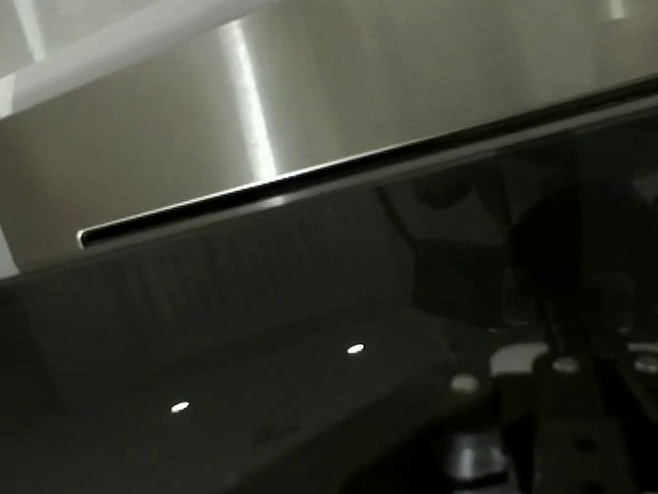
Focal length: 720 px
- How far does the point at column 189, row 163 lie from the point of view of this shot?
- Roughly 37.4 cm from the viewpoint.
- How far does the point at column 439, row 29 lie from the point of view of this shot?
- Roughly 28.1 cm from the viewpoint.
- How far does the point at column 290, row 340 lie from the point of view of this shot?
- Roughly 21.4 cm from the viewpoint.
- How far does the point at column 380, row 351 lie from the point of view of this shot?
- Roughly 20.7 cm from the viewpoint.
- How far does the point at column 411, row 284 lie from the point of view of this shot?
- Roughly 20.1 cm from the viewpoint.
